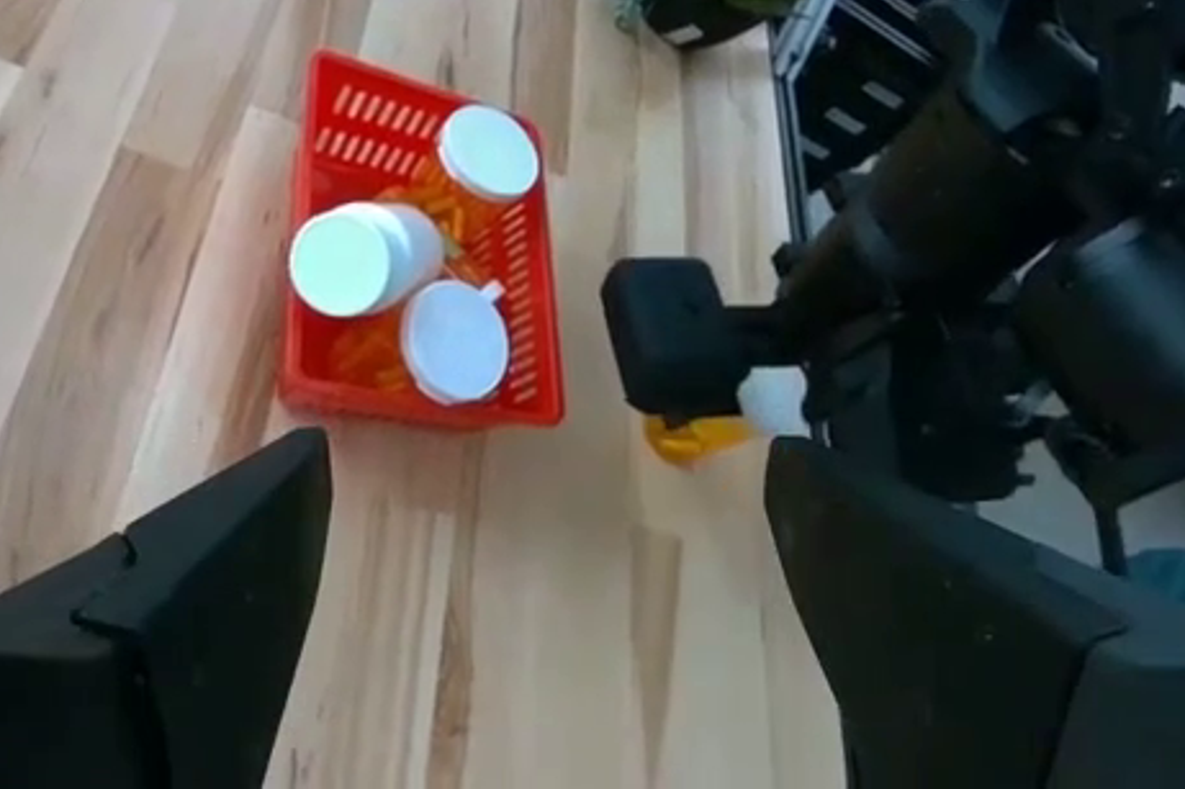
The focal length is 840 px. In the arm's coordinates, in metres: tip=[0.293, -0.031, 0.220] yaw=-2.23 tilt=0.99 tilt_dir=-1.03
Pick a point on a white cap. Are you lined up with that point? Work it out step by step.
White cap: at (489, 155)
Where the gripper would land, going straight down: (197, 694)
Offset right in the picture ≈ 0.068 m
Offset up in the picture ≈ 0.208 m
Picture right, in the arm's axes = (cos(yaw), sin(yaw)) = (cos(-2.23), sin(-2.23)) = (-0.612, -0.790)
Picture up, in the arm's axes = (-sin(yaw), cos(yaw)) = (0.790, -0.612)
Move = offset right × picture right + offset up × picture up = 0.068 × (-0.612, -0.790) + 0.208 × (0.790, -0.612) = (0.123, -0.181) m
New position = tip + move = (0.293, -0.031) + (0.123, -0.181) = (0.416, -0.212) m
Length of the move = √(0.123² + (-0.181)²) = 0.219 m
Lined up (within 0.02 m)? 0.219 ≥ 0.02, so no
